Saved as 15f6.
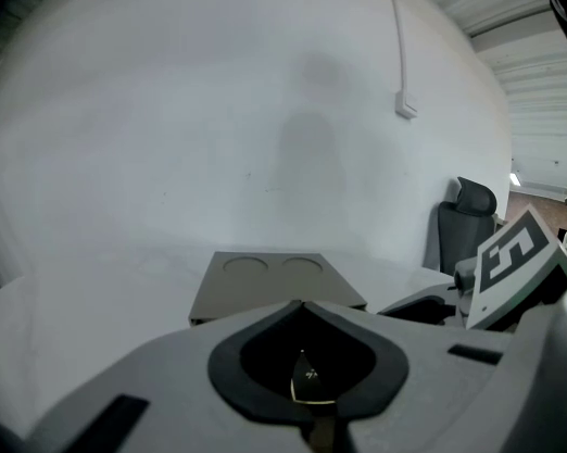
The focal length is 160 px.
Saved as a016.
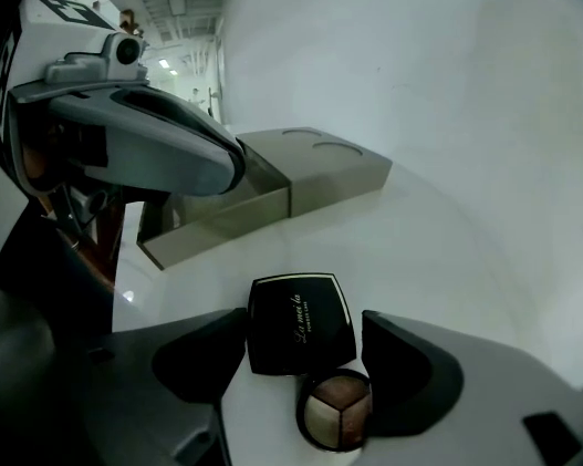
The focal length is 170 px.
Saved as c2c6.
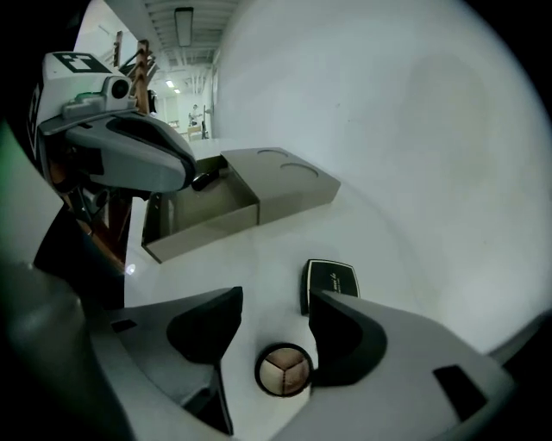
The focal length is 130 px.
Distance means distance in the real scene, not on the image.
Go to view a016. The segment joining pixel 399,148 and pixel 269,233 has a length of 0.37 meters.
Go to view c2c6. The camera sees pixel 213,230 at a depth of 0.15 meters.
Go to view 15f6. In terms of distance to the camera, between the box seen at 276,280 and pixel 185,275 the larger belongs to pixel 185,275.
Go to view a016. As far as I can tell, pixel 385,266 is 0.15 meters from the camera.
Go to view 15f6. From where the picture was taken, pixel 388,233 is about 0.57 meters away.
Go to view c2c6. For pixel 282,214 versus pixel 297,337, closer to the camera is pixel 297,337.
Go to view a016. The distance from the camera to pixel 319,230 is 0.18 meters.
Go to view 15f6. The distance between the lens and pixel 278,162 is 0.45 meters.
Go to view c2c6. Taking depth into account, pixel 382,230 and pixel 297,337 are 0.27 meters apart.
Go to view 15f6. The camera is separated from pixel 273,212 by 0.49 meters.
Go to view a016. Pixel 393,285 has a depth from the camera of 0.14 meters.
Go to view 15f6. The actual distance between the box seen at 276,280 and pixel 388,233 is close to 0.53 meters.
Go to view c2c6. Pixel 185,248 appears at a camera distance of 0.14 meters.
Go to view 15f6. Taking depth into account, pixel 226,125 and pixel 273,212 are 0.28 meters apart.
